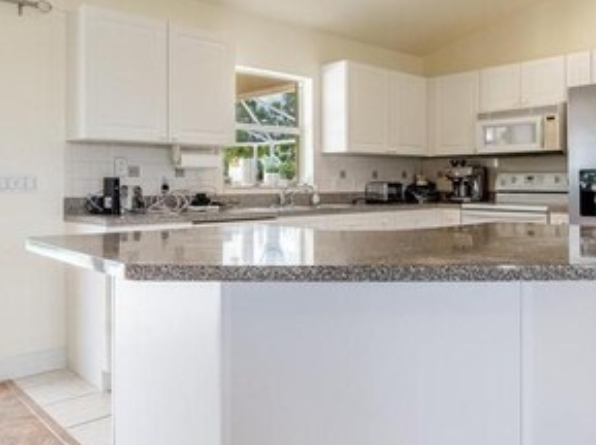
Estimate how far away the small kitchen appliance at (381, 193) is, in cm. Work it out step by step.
Edges: (364, 192), (404, 192)
Physical size ≈ 37.0 cm
Size in pixels = 404 − 364 = 40 px
Focal length ≈ 560 px
Distance = focal length × physical size ÷ size in pixels = 560 × 37.0 ÷ 40 = 518.0 cm
